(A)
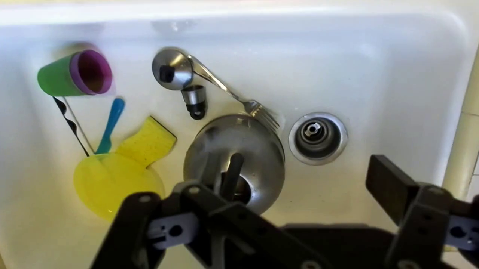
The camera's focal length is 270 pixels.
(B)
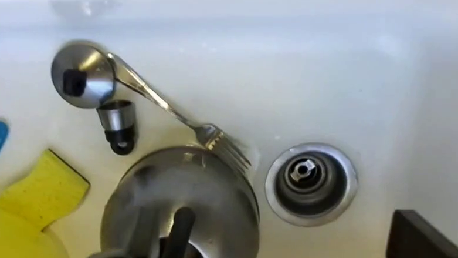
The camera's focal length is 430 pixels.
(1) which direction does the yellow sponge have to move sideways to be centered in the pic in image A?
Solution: Right.
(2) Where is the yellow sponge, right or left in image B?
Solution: Left.
